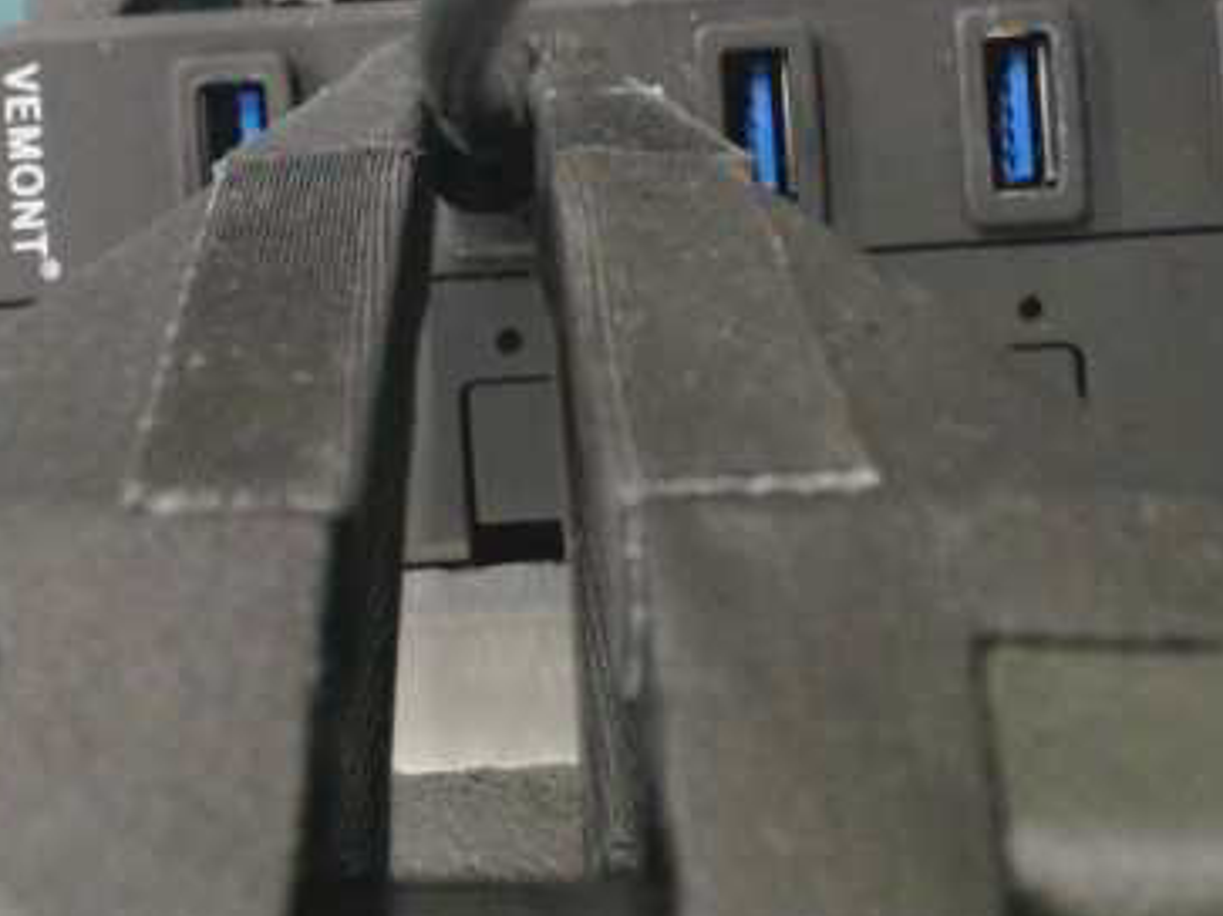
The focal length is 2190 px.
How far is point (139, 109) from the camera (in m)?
0.175
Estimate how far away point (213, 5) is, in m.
0.218
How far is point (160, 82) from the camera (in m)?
0.175
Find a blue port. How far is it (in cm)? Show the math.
Pixel: (1015, 62)
Edge pixels: (1015, 38), (1026, 190)
Size in the image = sqrt((1026 - 1015)^2 + (190 - 38)^2) = 152 px
True size: about 1.2 cm
Depth = focal length * true size / size in the image = 2190 * 1.2 / 152 = 17.3 cm
